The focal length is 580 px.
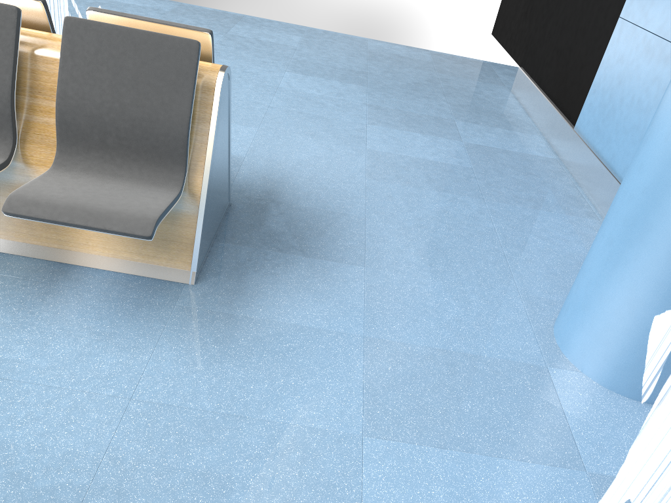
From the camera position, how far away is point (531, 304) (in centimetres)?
266

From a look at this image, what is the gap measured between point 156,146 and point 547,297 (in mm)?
1864

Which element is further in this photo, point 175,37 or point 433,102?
point 433,102

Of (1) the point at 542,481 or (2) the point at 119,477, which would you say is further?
(1) the point at 542,481

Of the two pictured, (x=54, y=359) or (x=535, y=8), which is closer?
(x=54, y=359)

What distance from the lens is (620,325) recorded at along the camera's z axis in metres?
2.14

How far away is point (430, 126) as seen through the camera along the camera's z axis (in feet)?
15.0

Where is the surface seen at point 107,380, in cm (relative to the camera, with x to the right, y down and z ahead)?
(-73, 41, 186)

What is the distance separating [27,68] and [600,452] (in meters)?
2.47

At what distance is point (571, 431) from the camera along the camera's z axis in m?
2.02

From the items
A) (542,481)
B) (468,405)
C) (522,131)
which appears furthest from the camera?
(522,131)

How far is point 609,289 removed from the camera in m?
2.15

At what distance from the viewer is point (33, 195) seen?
194 centimetres

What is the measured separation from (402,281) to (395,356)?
51 centimetres

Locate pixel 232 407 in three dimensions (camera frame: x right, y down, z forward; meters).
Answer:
(-0.33, 0.50, 1.86)

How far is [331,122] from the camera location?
426 cm

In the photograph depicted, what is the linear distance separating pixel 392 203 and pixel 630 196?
1.43 m

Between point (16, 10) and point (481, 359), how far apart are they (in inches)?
84.6

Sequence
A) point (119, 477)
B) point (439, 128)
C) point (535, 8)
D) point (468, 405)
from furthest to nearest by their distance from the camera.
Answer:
point (535, 8) > point (439, 128) > point (468, 405) > point (119, 477)

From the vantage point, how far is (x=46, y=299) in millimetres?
2131

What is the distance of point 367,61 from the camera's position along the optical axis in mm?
5974

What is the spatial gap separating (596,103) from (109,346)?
359 cm

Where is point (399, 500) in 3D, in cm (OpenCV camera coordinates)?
(18, 72, 167)
